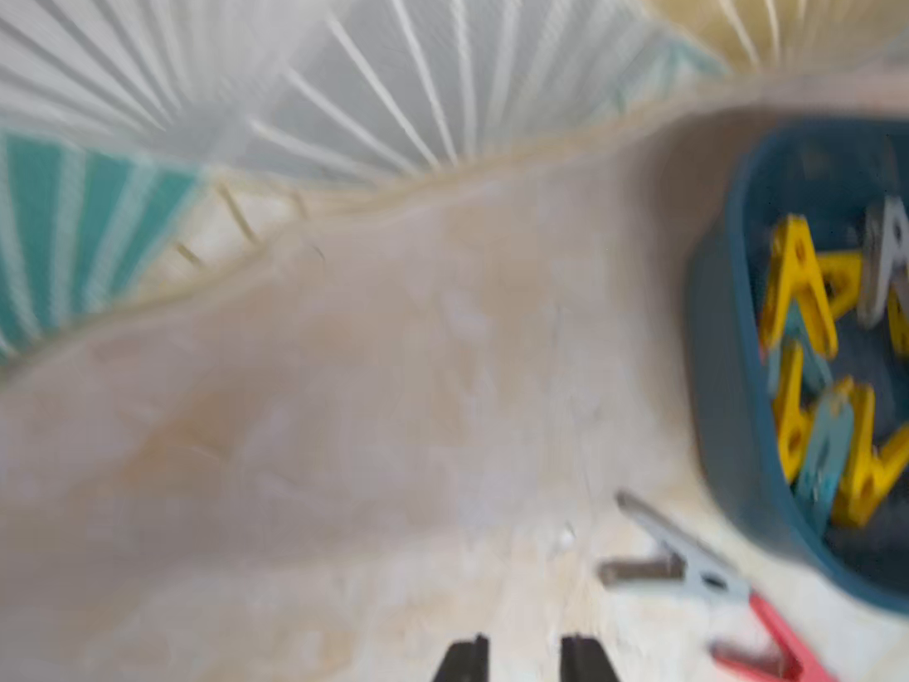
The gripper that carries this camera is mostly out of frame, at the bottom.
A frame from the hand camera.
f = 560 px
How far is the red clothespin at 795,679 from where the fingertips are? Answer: 17.0 cm
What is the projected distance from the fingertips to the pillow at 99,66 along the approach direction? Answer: 5.6 cm
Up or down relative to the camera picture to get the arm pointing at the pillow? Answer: Up
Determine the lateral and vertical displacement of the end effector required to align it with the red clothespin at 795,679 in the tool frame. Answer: Right by 10.5 cm and down by 11.0 cm
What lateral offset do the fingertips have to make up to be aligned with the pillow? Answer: Left by 8.0 cm
